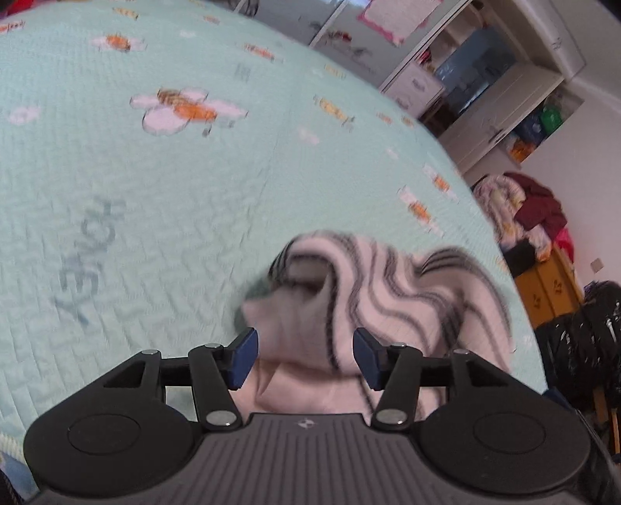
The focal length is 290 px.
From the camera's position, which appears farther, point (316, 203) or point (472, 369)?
point (316, 203)

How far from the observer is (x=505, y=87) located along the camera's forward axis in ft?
7.376

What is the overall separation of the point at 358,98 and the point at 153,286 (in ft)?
3.795

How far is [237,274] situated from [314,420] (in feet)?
0.704

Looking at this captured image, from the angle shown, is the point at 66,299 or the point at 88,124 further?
the point at 88,124

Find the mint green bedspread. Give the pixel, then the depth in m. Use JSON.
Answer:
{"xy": [155, 194], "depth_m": 0.261}

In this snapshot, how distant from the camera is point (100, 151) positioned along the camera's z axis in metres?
0.242

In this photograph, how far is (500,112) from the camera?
7.419 ft

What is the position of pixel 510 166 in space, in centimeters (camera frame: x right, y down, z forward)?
(196.3, -92.7, 215.0)

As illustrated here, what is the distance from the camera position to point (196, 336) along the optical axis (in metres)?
0.210

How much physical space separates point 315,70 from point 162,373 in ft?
3.981

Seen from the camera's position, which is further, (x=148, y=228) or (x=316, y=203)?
(x=316, y=203)

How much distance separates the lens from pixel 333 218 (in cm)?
41.3

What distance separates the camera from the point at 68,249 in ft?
0.580

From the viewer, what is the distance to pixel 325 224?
15.39 inches

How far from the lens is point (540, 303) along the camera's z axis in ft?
3.810

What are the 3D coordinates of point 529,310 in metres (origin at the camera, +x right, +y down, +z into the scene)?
(1.221, 0.257, 1.215)

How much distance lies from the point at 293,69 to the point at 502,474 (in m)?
1.044
